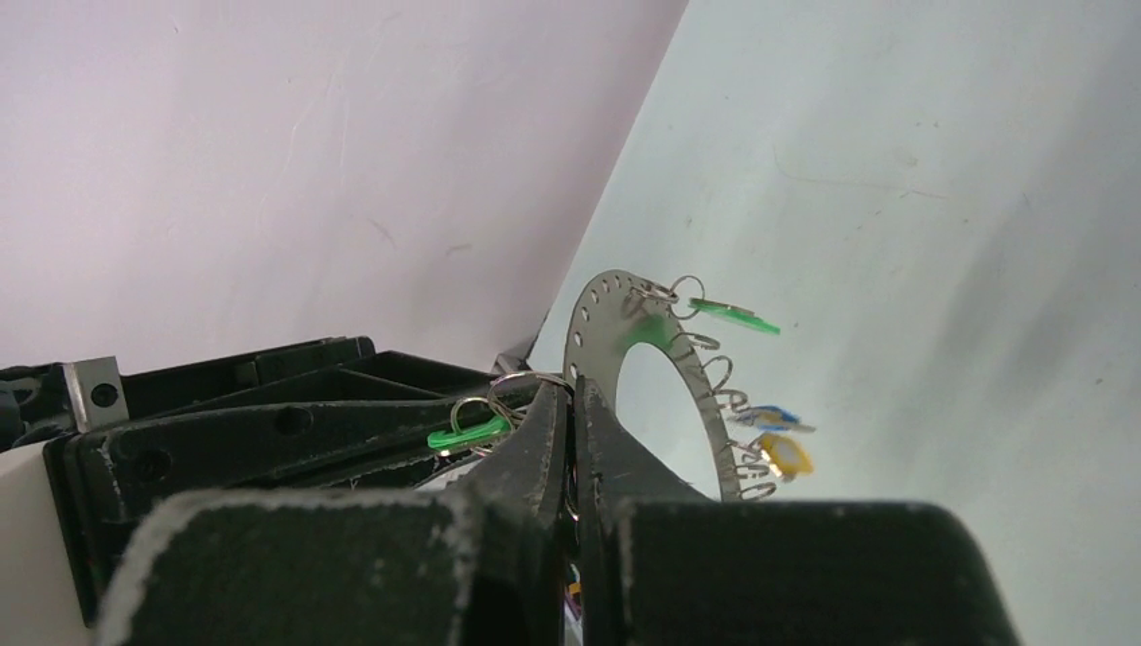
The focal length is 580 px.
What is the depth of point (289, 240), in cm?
63.8
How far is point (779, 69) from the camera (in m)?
0.52
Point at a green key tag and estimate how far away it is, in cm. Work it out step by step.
Position in the image: (446, 440)
Opposite edges: (428, 446), (509, 425)
Span in pixels = √((509 - 428)² + (446 - 425)²) = 84 px
Actual span ≈ 2.4 cm
Depth = focal length × actual span / span in pixels = 580 × 2.4 / 84 = 16.6 cm
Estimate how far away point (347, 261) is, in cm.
67.5
